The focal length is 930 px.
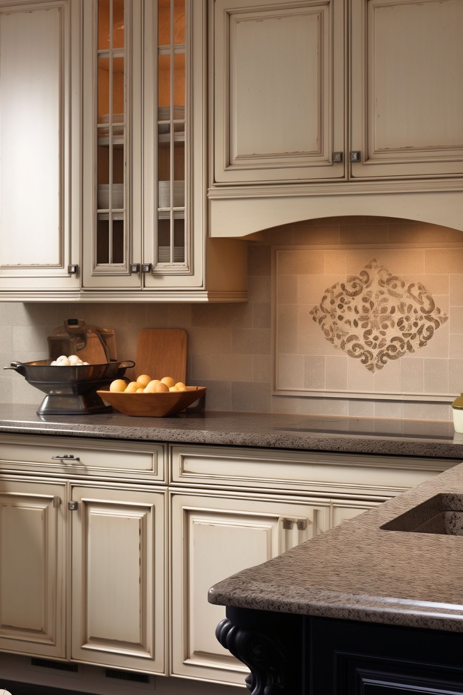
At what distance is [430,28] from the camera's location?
299 cm

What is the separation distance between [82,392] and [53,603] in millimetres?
761

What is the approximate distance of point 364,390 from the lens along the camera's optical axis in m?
3.47

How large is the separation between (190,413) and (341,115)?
4.12ft

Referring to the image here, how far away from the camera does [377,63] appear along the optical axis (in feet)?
10.0

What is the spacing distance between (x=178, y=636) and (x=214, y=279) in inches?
49.0

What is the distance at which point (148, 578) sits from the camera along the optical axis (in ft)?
10.5

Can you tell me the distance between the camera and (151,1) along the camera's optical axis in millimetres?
3417

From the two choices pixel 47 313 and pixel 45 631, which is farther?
pixel 47 313

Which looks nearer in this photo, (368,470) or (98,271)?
(368,470)

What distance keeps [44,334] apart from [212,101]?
1.29 metres

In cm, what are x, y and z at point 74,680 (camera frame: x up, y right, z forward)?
(-122, -57, 346)

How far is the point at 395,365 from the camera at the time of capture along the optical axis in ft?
11.2

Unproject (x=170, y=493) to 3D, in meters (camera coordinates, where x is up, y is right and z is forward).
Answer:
(-0.49, -0.20, 3.16)

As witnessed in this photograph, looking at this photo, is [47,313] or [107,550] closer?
[107,550]

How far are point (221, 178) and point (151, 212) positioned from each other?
0.32 metres

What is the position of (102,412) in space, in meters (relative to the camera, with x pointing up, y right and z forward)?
(-0.25, -0.49, 3.58)

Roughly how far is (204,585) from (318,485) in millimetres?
534

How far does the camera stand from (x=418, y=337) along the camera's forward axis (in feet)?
11.1

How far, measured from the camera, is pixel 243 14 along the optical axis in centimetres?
324

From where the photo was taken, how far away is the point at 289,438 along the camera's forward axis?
9.67ft
